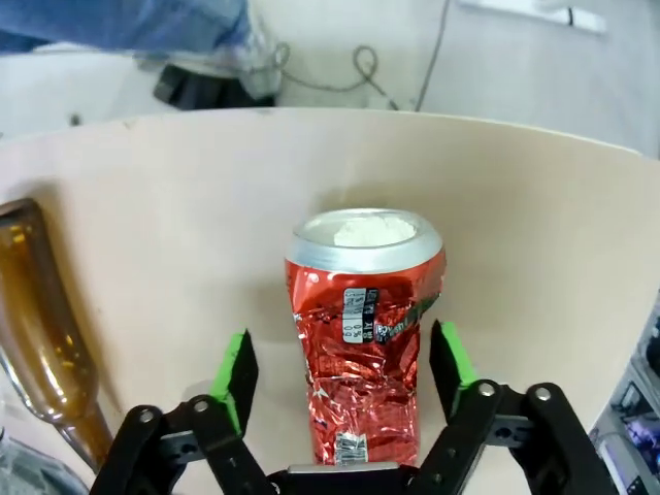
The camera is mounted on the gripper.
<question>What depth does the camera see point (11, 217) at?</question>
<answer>129mm</answer>
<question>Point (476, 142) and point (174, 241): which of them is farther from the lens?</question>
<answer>point (174, 241)</answer>
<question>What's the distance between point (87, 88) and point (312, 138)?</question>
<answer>1096mm</answer>
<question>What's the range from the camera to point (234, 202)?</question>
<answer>146mm</answer>
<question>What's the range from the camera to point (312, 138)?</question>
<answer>134mm</answer>
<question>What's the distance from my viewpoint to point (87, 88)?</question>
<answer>856mm</answer>
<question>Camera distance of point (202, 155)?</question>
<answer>139mm</answer>
